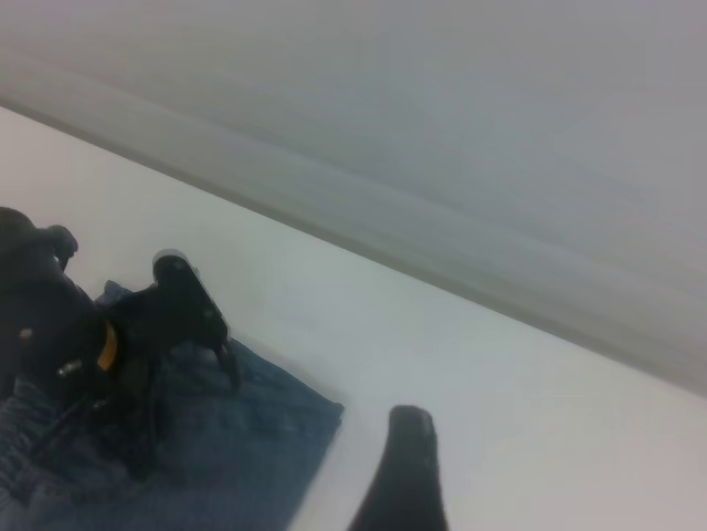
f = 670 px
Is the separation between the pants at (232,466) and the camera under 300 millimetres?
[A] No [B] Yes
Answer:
A
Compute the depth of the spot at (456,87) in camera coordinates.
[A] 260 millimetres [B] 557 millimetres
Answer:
B
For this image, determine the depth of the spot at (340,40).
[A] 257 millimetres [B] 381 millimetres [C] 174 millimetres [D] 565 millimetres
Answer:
D
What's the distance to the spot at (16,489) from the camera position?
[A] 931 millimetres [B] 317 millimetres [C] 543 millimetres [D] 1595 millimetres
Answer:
C
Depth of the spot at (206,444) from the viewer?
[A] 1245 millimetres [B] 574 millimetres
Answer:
B
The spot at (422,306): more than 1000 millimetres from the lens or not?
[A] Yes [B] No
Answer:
B
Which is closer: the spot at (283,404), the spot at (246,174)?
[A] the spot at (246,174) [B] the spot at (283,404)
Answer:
B
